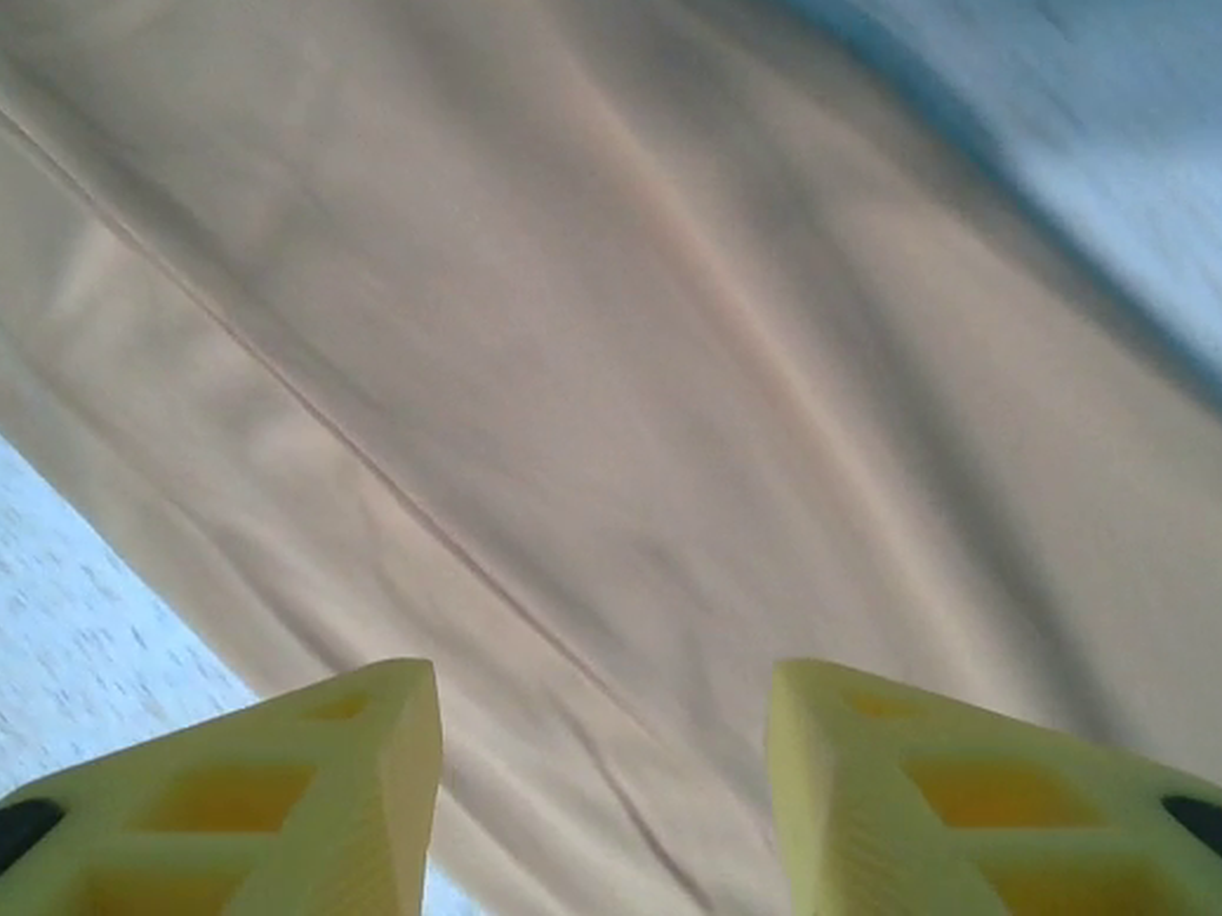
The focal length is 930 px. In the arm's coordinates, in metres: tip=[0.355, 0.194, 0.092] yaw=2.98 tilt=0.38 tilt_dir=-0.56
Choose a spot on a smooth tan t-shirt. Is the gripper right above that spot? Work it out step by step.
Smooth tan t-shirt: pixel (611, 257)
Going straight down, the gripper lands at: (752, 423)
Error right in the picture ≈ -0.026 m
Error up in the picture ≈ 0.029 m
Picture right, in the arm's axes = (cos(yaw), sin(yaw)) = (cos(2.98), sin(2.98)) = (-0.987, 0.161)
Picture up, in the arm's axes = (-sin(yaw), cos(yaw)) = (-0.161, -0.987)
Move = error right × picture right + error up × picture up = -0.026 × (-0.987, 0.161) + 0.029 × (-0.161, -0.987) = (0.021, -0.033) m
Target = tip + move = (0.355, 0.194) + (0.021, -0.033) = (0.376, 0.161) m
Length of the move = √(0.021² + (-0.033)²) = 0.039 m
Lined up (within 0.02 m)? 0.039 ≥ 0.02, so no
